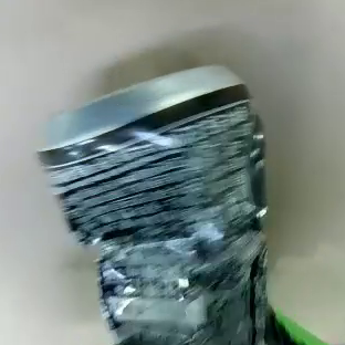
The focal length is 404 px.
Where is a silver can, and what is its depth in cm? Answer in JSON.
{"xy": [174, 278], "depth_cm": 9.2}
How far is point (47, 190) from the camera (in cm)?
13.5
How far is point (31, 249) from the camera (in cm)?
14.4
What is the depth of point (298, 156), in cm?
12.8
